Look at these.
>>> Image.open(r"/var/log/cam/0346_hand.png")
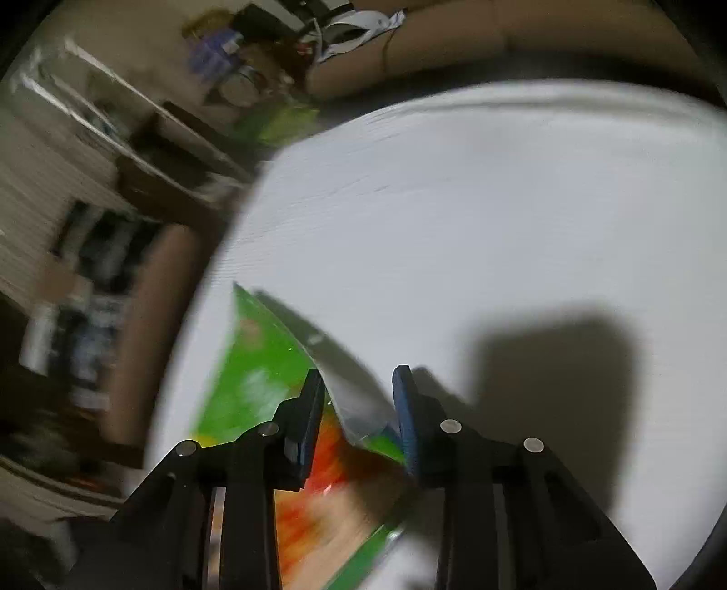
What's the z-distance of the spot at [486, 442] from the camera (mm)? 68
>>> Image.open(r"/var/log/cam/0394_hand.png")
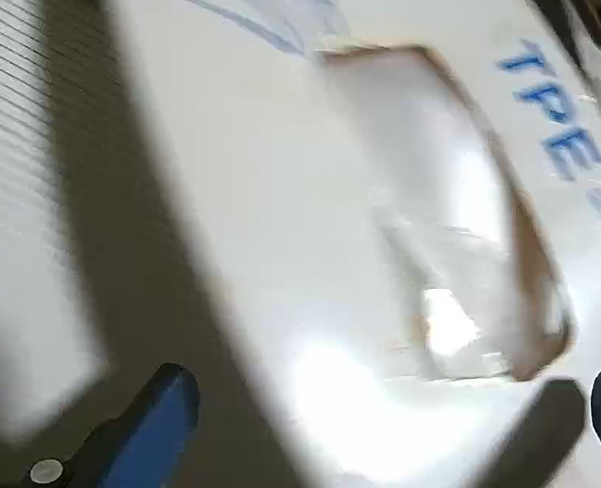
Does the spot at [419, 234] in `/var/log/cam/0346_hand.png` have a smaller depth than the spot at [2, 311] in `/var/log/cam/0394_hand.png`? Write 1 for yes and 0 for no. 0
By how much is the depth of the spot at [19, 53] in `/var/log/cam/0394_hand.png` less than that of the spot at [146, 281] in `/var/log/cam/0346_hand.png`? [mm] 514
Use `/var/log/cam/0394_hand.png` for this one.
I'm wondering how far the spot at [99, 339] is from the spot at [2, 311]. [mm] 33
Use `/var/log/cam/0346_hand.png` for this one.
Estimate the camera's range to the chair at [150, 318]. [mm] 636
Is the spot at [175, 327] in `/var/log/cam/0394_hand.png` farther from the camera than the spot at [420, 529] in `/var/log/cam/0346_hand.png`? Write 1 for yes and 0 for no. 1
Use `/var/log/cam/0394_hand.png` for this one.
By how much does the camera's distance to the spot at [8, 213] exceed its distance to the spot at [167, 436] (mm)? 34
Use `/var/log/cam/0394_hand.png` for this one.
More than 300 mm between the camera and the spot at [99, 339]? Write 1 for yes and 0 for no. 0
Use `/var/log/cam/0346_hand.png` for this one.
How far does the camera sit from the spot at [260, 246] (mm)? 294
